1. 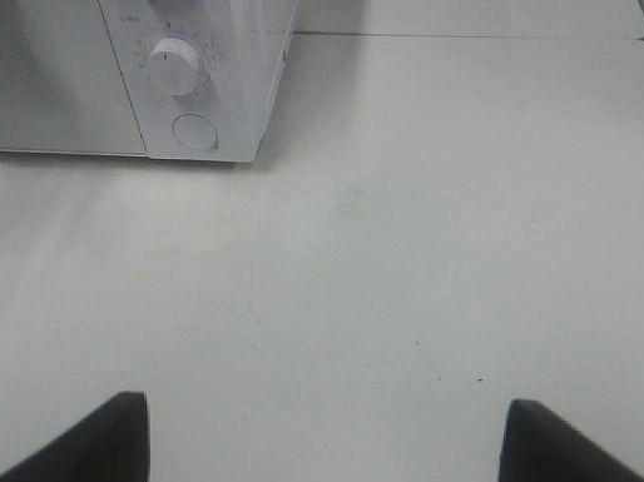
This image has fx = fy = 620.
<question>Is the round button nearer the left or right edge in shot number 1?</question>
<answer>left</answer>
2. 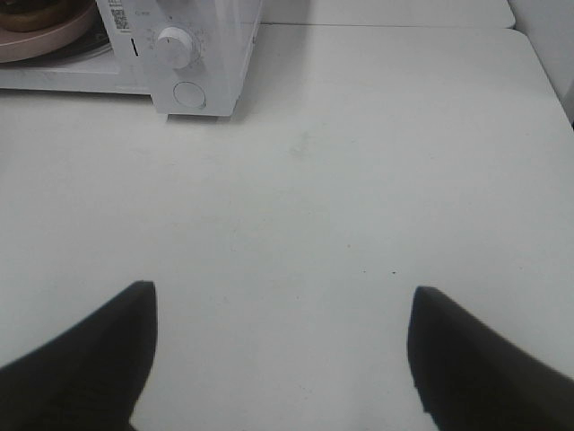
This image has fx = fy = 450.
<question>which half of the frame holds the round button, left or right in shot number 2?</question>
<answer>left</answer>
